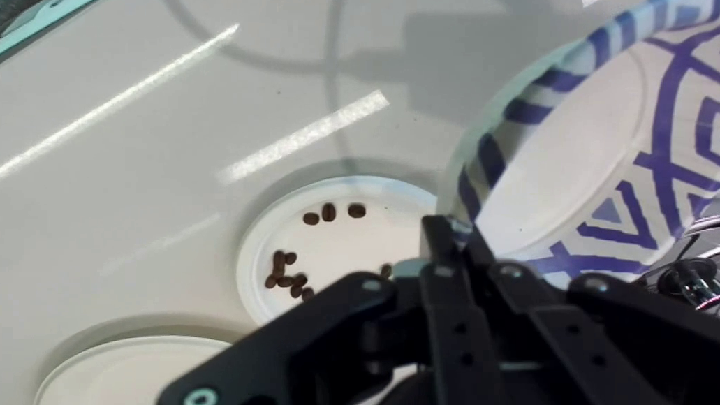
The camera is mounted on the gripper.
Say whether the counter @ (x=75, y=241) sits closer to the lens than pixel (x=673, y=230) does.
No
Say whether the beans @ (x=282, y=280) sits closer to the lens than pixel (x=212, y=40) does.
No
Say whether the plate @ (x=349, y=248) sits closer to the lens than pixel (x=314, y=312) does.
No
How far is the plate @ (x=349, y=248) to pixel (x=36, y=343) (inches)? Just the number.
9.0
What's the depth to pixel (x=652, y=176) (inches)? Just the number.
8.9
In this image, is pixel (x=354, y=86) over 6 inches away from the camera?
Yes
